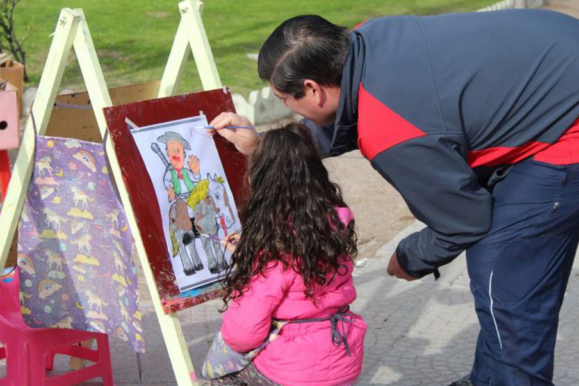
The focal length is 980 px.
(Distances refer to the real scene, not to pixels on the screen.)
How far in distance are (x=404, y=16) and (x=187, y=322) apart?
233cm

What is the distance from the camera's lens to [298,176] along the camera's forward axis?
3.12 meters

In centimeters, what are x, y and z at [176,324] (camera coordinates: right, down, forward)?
(-40, 46, 347)

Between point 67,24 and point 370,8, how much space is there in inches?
581

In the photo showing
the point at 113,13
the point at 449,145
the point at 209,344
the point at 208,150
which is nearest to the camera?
the point at 449,145

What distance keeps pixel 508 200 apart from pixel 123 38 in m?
10.8

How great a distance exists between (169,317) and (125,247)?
0.32 metres

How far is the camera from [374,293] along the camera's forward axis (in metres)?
5.30

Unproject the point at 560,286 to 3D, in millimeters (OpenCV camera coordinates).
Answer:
(867, 299, 3150)

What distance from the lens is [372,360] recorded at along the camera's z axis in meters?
4.49

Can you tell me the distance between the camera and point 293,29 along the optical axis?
286 centimetres

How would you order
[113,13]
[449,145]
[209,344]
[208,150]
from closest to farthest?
[449,145]
[208,150]
[209,344]
[113,13]

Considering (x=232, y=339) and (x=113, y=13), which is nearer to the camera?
(x=232, y=339)

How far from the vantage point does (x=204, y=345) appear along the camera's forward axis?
465 cm

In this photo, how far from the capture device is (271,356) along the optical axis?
3.18 metres

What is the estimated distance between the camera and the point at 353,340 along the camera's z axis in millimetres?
3202

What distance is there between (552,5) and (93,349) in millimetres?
17162

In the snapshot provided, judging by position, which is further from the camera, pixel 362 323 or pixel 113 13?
pixel 113 13

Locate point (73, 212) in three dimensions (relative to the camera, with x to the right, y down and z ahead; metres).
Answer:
(-0.80, 0.07, 3.67)

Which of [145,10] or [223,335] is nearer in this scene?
[223,335]

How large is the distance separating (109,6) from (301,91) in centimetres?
1440

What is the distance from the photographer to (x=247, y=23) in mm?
15222

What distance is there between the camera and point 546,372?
318cm
